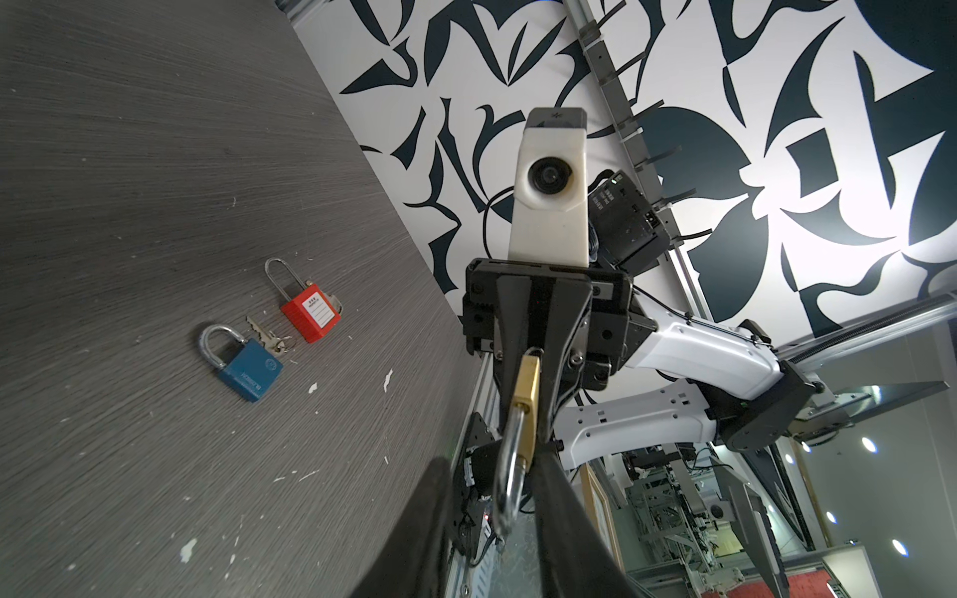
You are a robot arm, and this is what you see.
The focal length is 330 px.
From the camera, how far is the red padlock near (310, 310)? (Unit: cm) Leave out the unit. 33.9
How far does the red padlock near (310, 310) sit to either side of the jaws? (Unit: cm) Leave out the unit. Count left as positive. +17.9
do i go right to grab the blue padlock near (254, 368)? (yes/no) no
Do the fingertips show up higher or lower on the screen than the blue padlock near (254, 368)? lower
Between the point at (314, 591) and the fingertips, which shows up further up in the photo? the fingertips
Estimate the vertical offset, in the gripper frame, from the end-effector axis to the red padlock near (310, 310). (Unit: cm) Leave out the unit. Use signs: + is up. -8.4
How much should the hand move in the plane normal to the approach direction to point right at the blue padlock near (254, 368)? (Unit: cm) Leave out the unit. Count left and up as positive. +18.9, -9.0
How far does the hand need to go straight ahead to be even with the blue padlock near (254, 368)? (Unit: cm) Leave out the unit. 15.5
